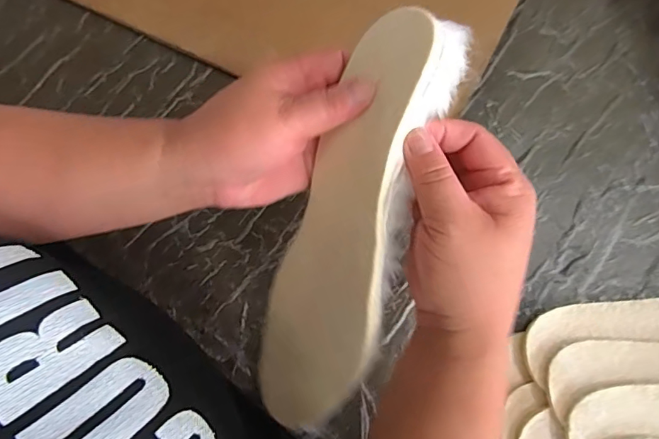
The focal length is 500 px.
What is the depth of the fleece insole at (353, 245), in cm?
30.4
